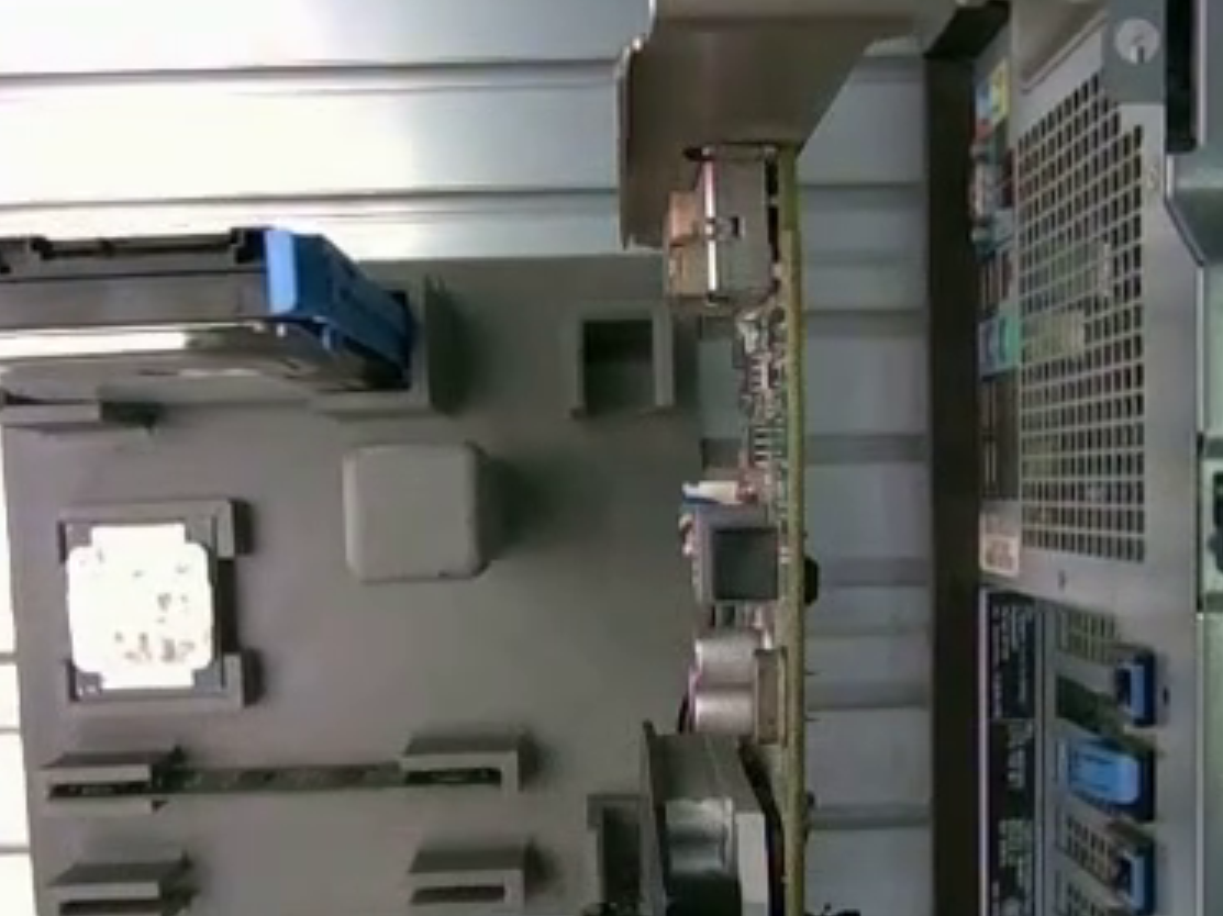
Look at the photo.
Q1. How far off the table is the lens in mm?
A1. 409

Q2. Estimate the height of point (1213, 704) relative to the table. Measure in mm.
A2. 156

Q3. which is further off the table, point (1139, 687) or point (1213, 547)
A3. point (1213, 547)

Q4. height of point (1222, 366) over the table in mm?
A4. 157

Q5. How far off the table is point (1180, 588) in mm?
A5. 148

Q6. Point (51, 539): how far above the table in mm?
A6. 20

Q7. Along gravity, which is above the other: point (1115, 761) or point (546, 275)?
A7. point (1115, 761)

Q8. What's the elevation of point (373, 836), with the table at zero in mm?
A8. 0

